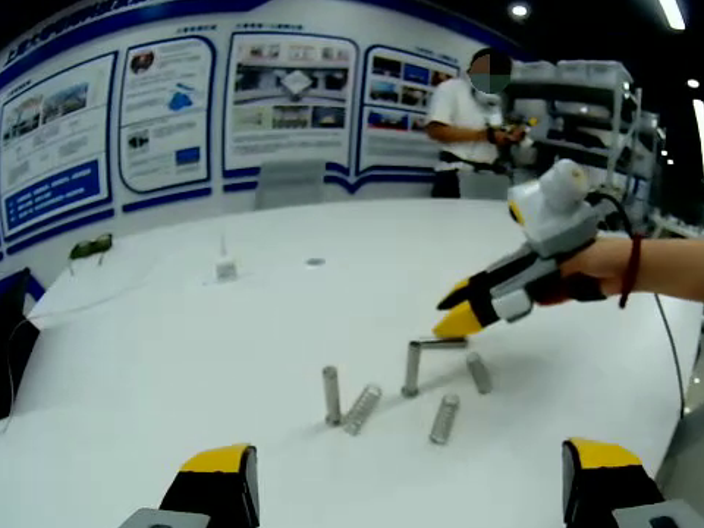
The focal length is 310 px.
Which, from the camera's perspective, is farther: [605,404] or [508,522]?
[605,404]

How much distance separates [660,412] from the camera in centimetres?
18.5

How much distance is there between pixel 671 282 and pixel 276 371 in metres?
0.389

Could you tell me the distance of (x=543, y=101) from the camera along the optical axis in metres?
2.415

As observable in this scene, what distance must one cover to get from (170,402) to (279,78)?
2.218 meters

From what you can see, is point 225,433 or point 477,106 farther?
point 477,106

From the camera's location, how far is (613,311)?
0.409 metres

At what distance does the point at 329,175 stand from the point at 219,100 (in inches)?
40.98

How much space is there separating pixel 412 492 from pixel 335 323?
9.58 inches

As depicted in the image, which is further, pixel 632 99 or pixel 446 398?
pixel 632 99

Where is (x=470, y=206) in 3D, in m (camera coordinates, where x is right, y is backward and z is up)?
(0.514, -1.296, 0.268)

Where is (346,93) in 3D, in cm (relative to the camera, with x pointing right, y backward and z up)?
(-8.7, -214.1, 131.5)

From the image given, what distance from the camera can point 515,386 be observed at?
0.885ft

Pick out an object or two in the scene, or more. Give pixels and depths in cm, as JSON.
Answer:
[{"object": "pins", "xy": [332, 395], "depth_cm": 22.7}]

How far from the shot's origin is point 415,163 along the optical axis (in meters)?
2.634

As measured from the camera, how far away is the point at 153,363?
307mm

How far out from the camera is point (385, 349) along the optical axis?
34.0cm

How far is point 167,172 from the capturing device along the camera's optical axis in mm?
1811
